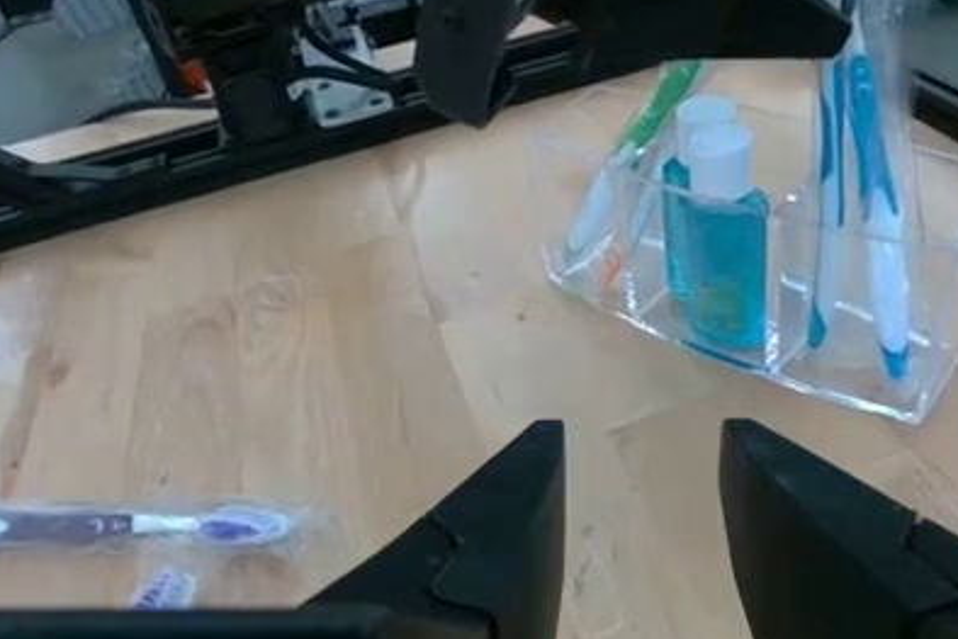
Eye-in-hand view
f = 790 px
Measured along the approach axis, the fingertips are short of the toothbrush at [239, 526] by 0.139 meters.
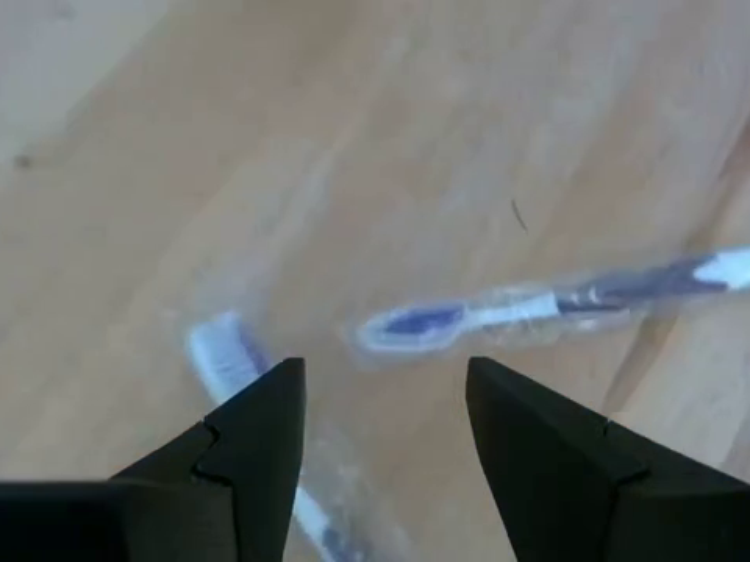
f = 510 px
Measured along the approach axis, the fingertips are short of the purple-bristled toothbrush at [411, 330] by 0.040 meters.
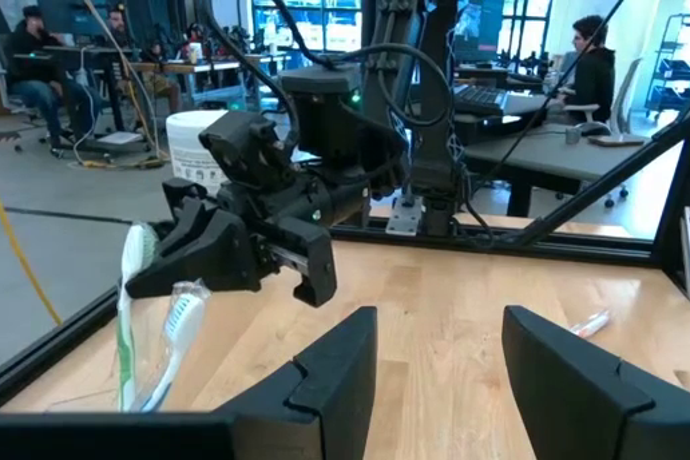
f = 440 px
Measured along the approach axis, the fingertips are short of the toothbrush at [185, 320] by 0.107 meters.
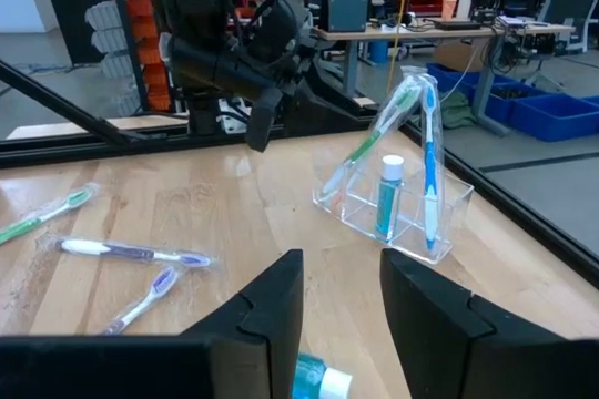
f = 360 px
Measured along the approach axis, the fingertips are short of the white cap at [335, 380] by 0.102 meters.
